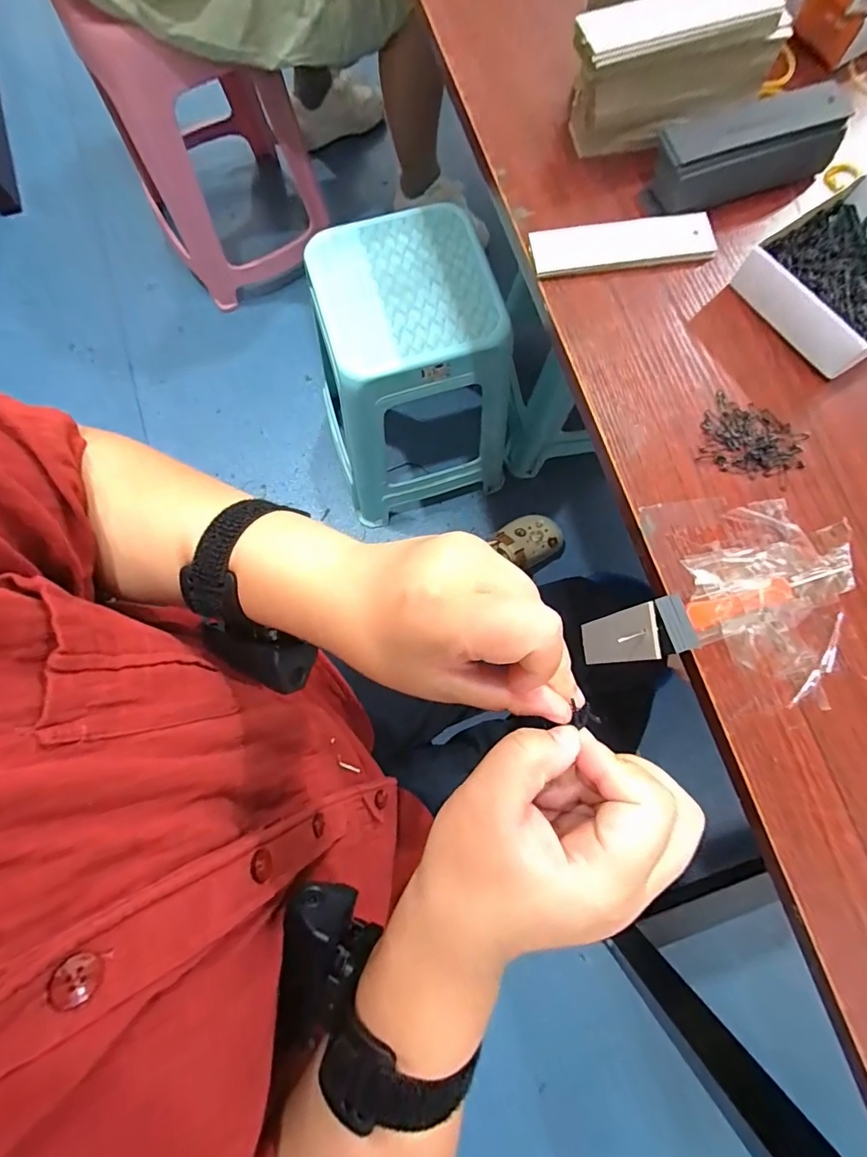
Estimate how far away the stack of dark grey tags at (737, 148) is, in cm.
32.7
